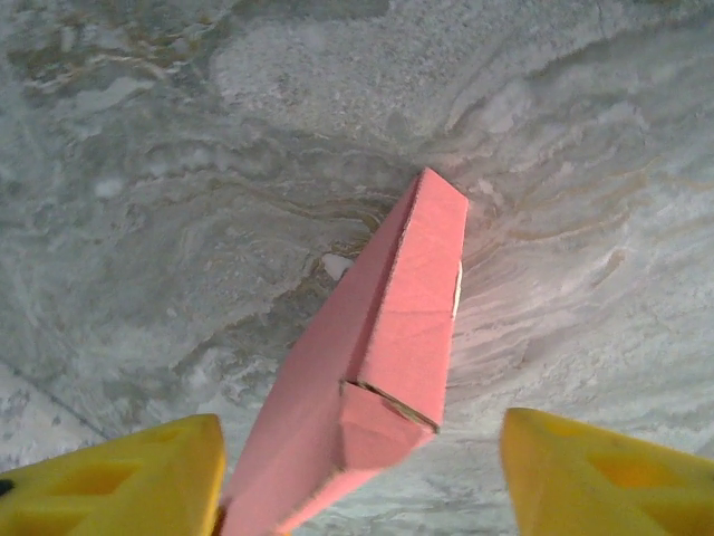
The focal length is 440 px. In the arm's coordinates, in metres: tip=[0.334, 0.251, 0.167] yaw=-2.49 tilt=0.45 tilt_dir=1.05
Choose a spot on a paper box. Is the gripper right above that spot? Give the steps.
Paper box: at (355, 399)
Spot straight below the gripper: (488, 173)
Offset right in the image ≈ -0.010 m
Offset up in the image ≈ -0.014 m
Image right, in the arm's axes = (cos(yaw), sin(yaw)) = (cos(-2.49), sin(-2.49)) = (-0.795, -0.606)
Image up, in the arm's axes = (-sin(yaw), cos(yaw)) = (0.606, -0.795)
Move = offset right × image right + offset up × image up = -0.010 × (-0.795, -0.606) + (-0.014) × (0.606, -0.795) = (-0.001, 0.017) m
Goal = tip + move = (0.334, 0.251) + (-0.001, 0.017) = (0.333, 0.268) m
Distance to move = √((-0.001)² + 0.017²) = 0.017 m
Lined up (within 0.02 m)? 0.017 < 0.02, so yes
